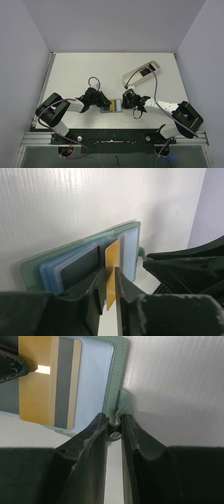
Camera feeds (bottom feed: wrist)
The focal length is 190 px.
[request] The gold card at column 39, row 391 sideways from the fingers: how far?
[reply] left: 7.1 centimetres
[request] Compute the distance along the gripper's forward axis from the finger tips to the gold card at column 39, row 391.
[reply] around 3.1 centimetres
